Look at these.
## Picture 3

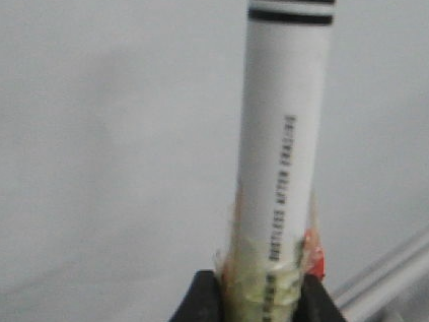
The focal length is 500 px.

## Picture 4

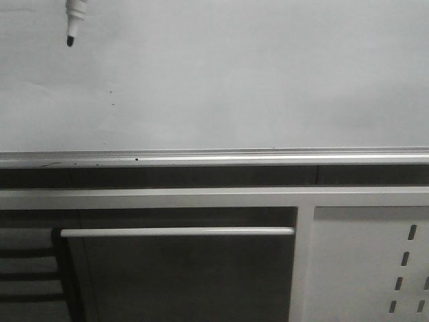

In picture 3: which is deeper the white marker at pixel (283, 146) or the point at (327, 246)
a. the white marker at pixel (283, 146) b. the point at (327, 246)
b.
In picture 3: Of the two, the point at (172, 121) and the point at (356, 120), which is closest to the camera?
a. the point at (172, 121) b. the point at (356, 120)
a.
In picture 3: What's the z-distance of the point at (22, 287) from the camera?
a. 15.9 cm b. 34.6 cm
a.
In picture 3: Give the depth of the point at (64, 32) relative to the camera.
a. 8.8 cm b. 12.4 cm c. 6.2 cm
b.
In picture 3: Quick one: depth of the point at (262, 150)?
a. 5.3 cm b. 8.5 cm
b.
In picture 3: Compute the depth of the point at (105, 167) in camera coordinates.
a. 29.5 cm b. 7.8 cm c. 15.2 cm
c.
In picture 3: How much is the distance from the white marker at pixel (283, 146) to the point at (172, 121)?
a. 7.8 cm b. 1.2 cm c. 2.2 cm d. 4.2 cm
a.
